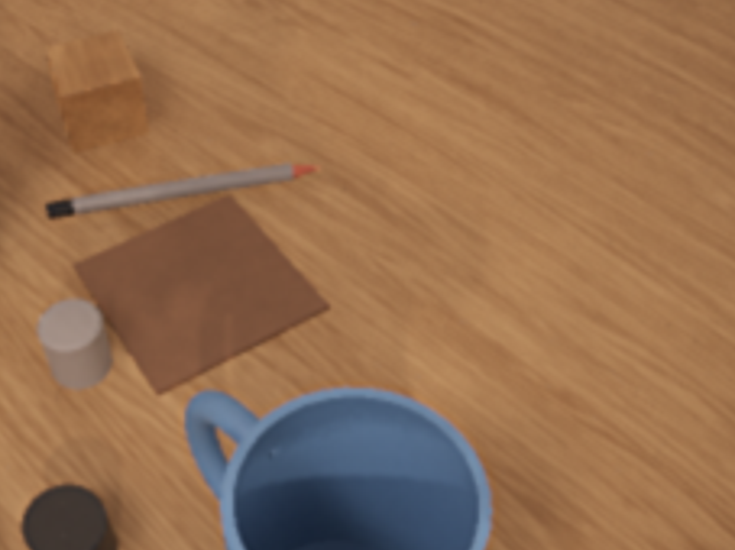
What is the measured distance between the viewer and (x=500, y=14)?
0.551m

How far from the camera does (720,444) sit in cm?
34.3

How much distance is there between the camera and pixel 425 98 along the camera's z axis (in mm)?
482

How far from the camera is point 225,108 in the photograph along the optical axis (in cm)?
46.6

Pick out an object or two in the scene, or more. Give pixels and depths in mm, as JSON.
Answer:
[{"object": "cylinder", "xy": [69, 535], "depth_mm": 270}, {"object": "tile", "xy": [199, 292], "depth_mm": 374}, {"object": "mug", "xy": [341, 538], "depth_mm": 299}]

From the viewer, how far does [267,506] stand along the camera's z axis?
0.254m

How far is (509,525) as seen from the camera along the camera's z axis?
313 millimetres
